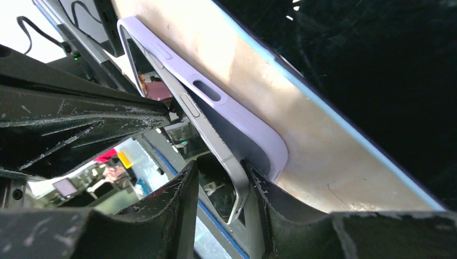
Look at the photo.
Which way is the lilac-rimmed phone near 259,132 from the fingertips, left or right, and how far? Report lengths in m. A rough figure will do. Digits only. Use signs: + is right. 0.02
